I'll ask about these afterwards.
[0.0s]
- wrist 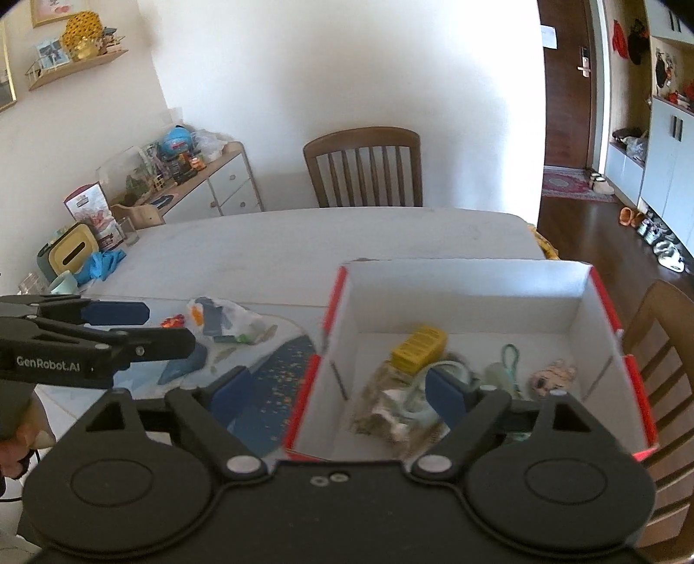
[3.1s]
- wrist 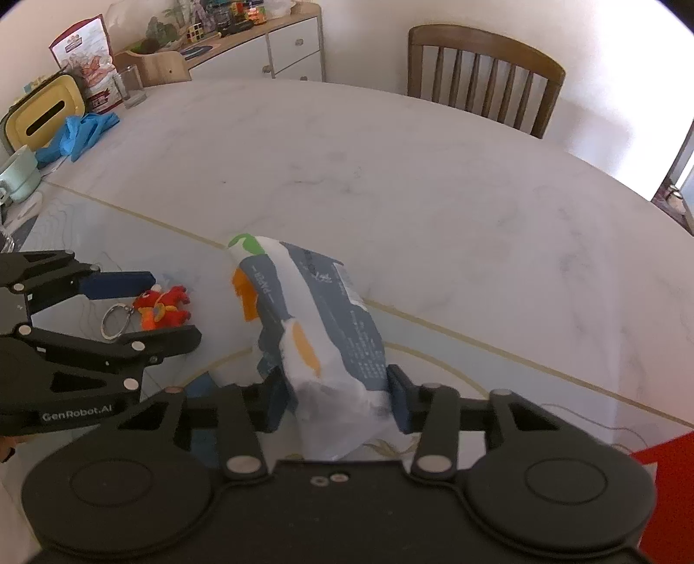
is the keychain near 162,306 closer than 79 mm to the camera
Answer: No.
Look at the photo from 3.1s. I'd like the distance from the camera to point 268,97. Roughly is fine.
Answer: Around 371 mm.
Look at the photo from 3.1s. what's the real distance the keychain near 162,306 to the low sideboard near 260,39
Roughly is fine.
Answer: Around 793 mm.
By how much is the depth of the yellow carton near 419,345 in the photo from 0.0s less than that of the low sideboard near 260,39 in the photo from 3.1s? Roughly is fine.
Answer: 289 mm.
